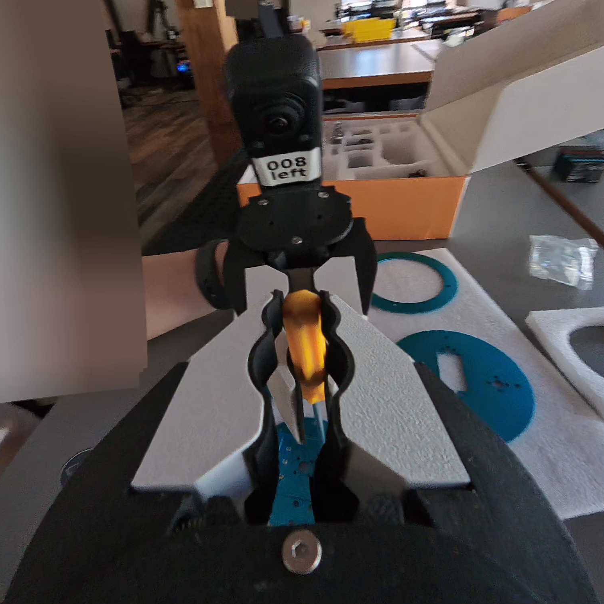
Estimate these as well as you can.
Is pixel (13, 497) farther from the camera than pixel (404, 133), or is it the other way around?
Pixel (404, 133) is more distant.
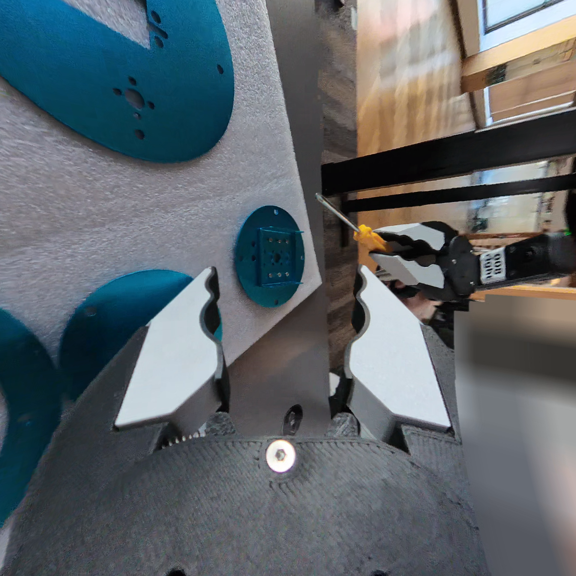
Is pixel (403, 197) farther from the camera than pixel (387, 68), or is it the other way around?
Pixel (387, 68) is more distant.
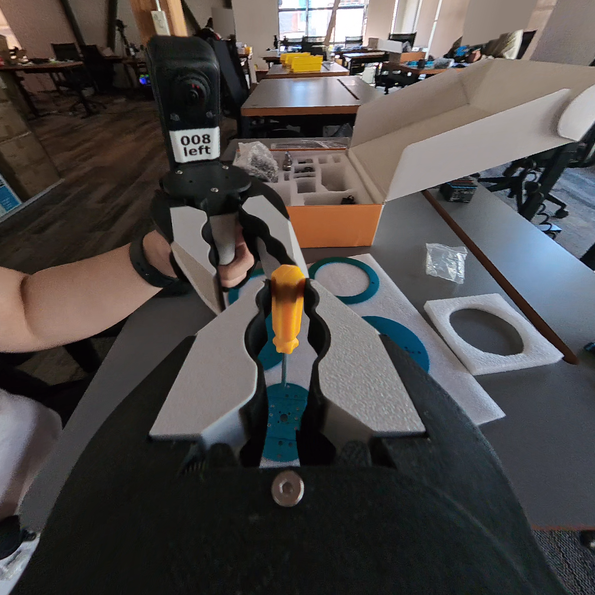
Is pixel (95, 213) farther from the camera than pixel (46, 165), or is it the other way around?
Pixel (46, 165) is more distant.
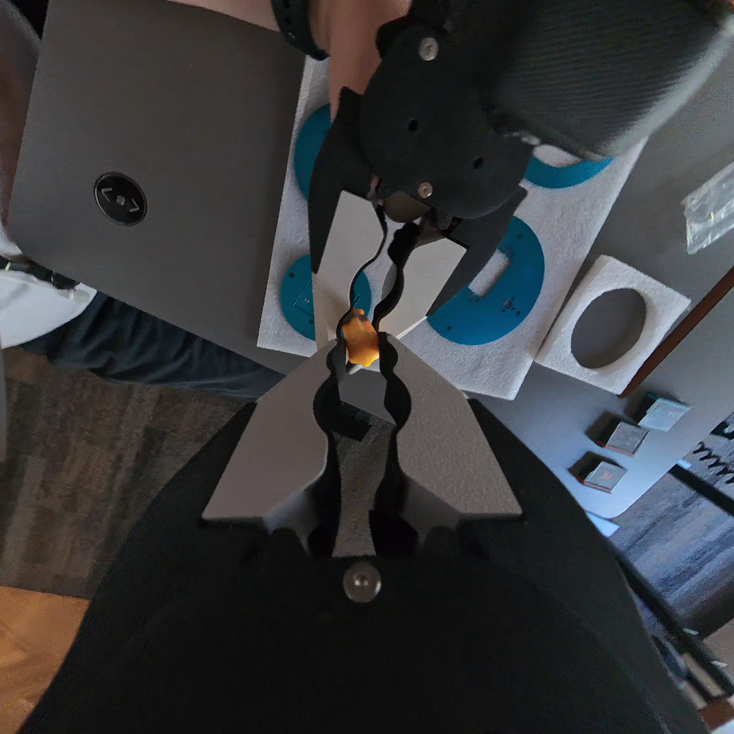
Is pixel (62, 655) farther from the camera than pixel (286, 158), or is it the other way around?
Pixel (62, 655) is more distant.
